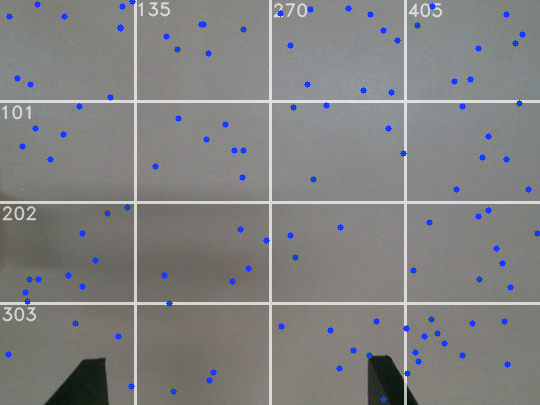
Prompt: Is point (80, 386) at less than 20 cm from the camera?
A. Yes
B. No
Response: A. Yes

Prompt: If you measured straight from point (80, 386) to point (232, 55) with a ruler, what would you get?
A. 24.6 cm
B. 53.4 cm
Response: B. 53.4 cm

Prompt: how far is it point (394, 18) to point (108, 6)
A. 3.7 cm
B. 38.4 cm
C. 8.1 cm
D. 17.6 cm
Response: B. 38.4 cm

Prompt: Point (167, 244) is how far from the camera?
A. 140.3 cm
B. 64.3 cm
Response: B. 64.3 cm

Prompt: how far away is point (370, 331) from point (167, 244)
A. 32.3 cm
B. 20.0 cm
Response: A. 32.3 cm

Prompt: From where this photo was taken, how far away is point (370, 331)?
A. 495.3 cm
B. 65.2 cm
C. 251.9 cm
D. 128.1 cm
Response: B. 65.2 cm

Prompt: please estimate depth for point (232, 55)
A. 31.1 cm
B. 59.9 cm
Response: B. 59.9 cm

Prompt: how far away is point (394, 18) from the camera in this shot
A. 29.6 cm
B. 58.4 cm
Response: B. 58.4 cm

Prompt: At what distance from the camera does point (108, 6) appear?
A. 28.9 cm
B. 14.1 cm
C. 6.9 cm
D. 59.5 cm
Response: D. 59.5 cm

